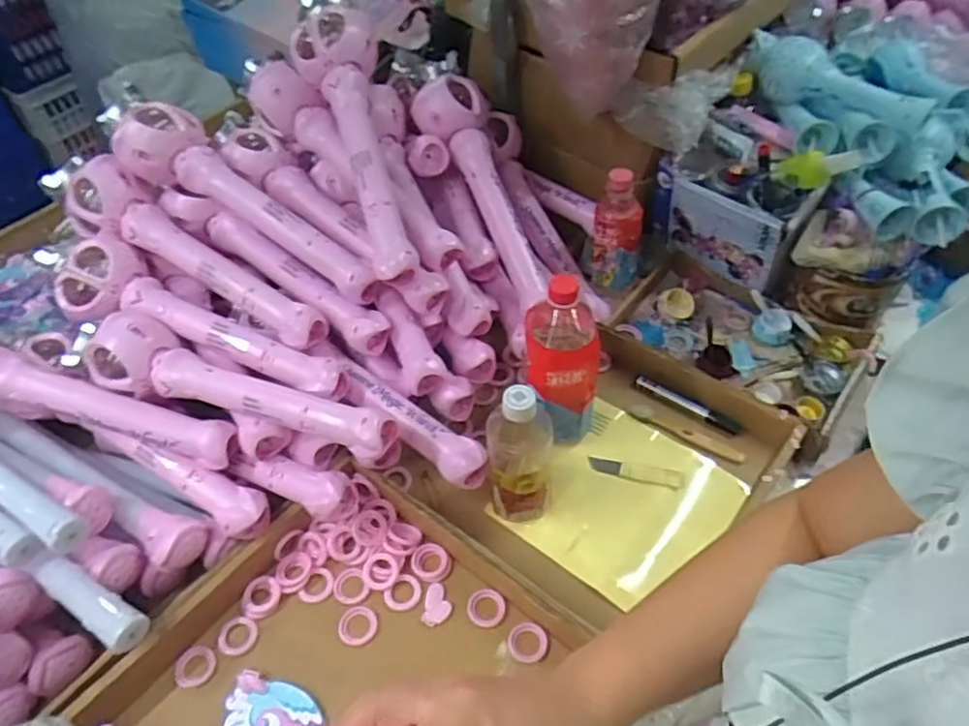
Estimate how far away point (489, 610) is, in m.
0.658
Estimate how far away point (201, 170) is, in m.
0.704
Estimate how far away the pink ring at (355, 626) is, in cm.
65.3
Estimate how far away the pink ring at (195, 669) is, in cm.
63.5
